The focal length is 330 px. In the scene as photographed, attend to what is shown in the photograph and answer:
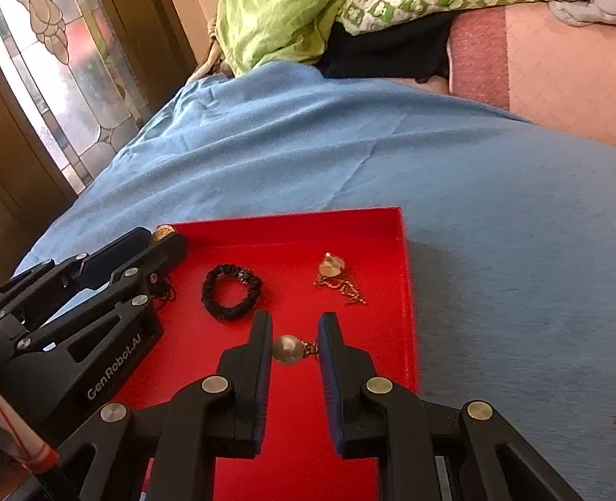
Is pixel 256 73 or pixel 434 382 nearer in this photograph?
pixel 434 382

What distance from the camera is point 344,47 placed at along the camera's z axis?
20.45 inches

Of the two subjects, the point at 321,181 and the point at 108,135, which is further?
the point at 108,135

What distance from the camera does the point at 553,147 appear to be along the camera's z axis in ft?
1.092

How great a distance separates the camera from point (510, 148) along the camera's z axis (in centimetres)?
34.5

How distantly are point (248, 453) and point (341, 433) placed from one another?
0.023 meters

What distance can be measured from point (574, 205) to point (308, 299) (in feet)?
0.959

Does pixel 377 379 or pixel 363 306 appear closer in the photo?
pixel 377 379

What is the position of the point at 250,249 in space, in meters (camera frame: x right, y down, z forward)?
(-0.054, -0.001, 0.311)

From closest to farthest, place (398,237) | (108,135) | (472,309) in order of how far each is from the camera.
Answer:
(472,309) → (398,237) → (108,135)

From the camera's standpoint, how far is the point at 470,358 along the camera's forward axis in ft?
0.667

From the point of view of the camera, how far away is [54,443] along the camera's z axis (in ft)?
0.216

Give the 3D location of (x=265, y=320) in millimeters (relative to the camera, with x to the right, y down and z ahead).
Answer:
(-15, 24, 114)

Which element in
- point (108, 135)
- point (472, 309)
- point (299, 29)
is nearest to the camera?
point (472, 309)

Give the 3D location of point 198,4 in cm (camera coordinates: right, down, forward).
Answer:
(-37.1, -85.1, 86.9)

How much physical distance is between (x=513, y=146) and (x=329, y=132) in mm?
247

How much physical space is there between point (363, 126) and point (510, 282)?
0.284 metres

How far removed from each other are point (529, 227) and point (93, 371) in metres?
0.334

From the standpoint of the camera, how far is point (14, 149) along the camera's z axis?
574 millimetres

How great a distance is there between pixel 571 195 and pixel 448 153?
0.159 meters

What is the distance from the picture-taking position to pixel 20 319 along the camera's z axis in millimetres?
116

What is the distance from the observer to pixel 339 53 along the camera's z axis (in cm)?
53.1

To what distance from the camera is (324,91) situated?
460 millimetres
